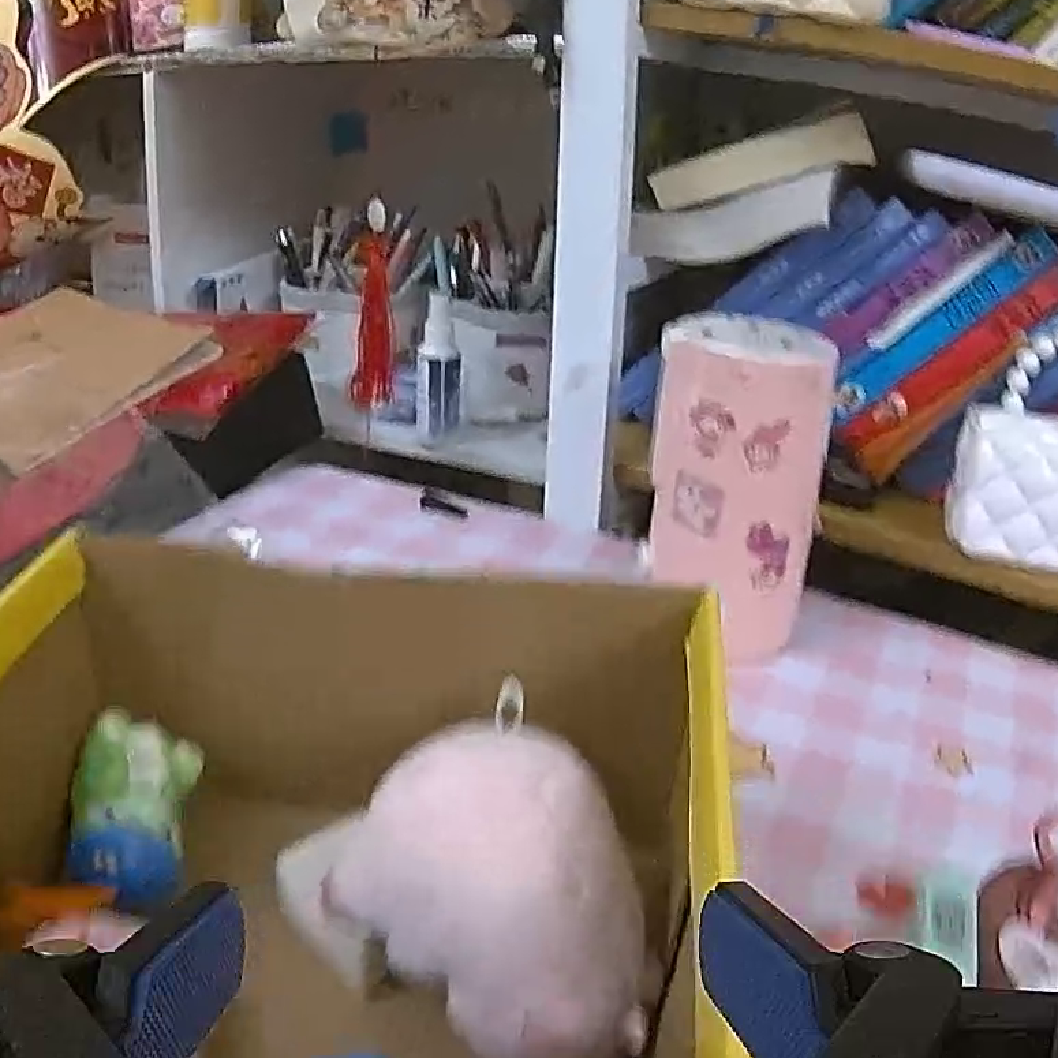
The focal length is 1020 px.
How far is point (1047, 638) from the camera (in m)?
0.558
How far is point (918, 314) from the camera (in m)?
0.558
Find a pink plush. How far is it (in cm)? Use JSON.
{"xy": [483, 862], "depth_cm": 27.6}
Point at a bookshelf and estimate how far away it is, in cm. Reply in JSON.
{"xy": [900, 530], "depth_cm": 57.2}
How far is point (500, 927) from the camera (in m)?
0.272
